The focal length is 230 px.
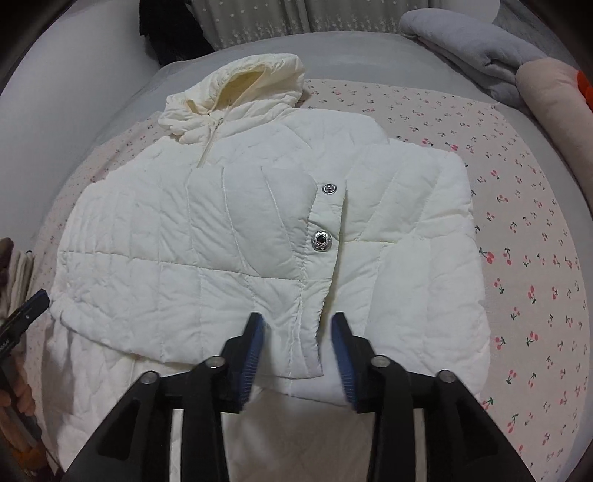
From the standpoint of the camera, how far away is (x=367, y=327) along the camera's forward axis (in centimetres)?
11.9

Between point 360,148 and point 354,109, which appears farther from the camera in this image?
point 354,109

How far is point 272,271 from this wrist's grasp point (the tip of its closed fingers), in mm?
34

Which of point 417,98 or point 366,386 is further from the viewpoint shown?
point 417,98

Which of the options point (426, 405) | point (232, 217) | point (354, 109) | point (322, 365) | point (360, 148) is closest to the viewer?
point (426, 405)

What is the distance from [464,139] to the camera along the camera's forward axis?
0.219 m

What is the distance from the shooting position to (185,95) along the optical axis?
29.1cm

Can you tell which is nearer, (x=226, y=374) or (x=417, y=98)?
(x=226, y=374)

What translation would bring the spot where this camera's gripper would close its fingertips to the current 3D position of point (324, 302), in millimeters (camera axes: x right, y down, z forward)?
(14, -12, 0)

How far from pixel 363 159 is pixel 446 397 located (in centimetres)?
17.8

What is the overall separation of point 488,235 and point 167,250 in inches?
10.64

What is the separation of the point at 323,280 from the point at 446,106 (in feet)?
1.286

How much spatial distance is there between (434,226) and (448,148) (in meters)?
0.162

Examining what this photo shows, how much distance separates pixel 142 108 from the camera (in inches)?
20.57

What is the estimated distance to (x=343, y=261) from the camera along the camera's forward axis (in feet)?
0.464

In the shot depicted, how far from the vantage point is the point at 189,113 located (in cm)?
27.2

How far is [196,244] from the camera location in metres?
0.147

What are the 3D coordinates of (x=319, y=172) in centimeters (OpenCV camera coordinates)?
(1.7, -7.0, 17.5)

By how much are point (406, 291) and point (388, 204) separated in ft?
0.214

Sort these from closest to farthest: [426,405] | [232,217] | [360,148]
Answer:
[426,405], [232,217], [360,148]

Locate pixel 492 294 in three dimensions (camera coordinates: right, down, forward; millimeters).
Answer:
(157, 28, 134)

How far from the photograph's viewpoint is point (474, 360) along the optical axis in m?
0.091

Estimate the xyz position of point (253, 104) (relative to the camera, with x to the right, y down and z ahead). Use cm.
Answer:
(-6.2, -21.7, 26.2)

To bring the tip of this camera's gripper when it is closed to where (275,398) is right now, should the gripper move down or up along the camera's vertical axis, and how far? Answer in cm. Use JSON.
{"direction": "down", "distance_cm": 4.3}

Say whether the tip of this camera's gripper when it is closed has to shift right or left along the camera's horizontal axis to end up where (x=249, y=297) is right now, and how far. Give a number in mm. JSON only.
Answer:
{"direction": "left", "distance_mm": 30}

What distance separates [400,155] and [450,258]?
10.1 cm

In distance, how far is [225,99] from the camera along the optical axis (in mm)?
281
